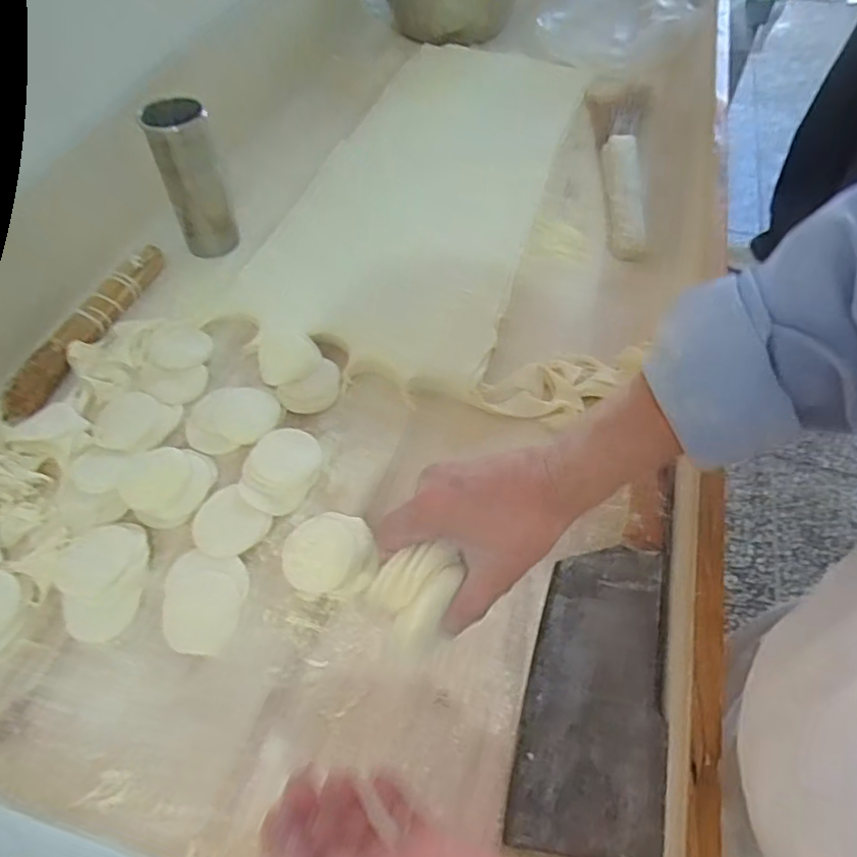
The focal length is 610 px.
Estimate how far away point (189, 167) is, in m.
0.636
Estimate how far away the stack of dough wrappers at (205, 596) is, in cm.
46.0
